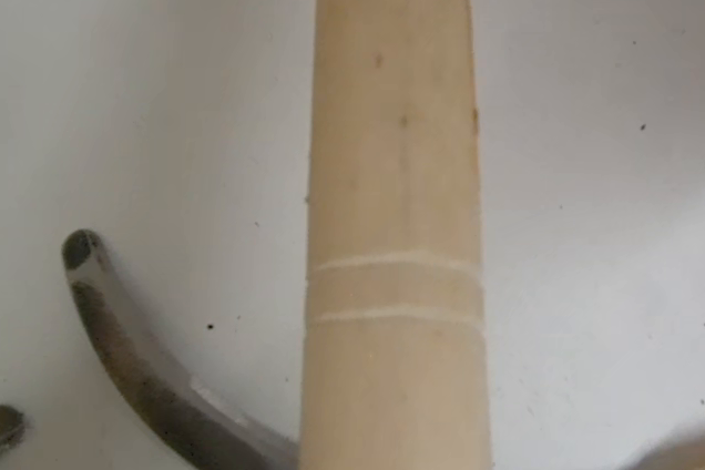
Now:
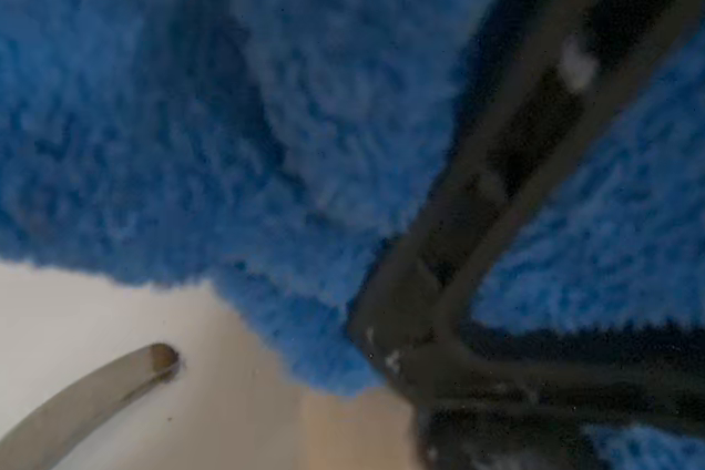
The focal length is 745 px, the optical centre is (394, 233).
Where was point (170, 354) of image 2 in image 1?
[13, 416]
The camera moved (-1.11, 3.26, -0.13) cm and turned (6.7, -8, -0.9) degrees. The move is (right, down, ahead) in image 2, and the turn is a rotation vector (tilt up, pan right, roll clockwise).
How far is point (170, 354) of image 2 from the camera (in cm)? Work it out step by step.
In image 1: (13, 416)
Lens distortion: small, but non-square pixels can throw off triangulation
Depth by eye ≈ 18.3 cm
